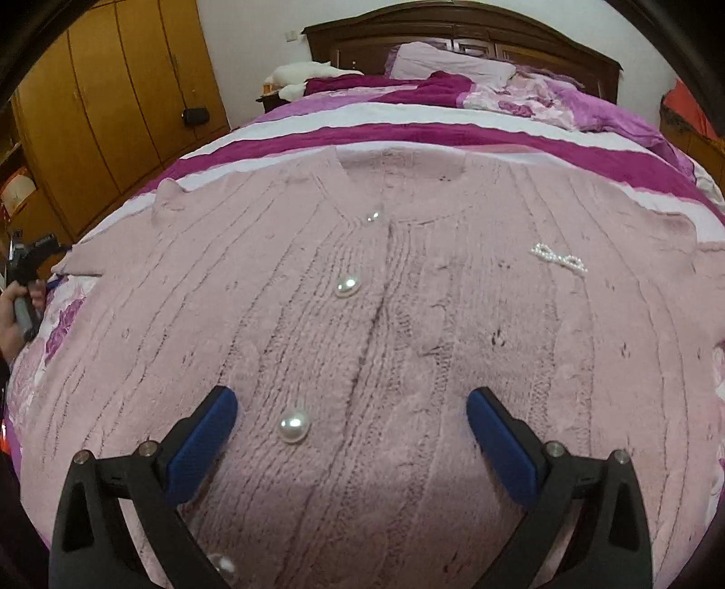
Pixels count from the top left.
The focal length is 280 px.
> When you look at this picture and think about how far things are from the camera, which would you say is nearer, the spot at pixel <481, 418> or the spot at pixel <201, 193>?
The spot at pixel <481, 418>, I think.
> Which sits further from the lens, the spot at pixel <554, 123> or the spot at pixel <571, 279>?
The spot at pixel <554, 123> is more distant.
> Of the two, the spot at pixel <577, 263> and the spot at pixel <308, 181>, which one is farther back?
Farther: the spot at pixel <308, 181>
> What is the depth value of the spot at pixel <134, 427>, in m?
It's about 0.095 meters away.
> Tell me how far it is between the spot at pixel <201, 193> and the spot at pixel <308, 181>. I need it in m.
About 0.144 meters, straight-line.
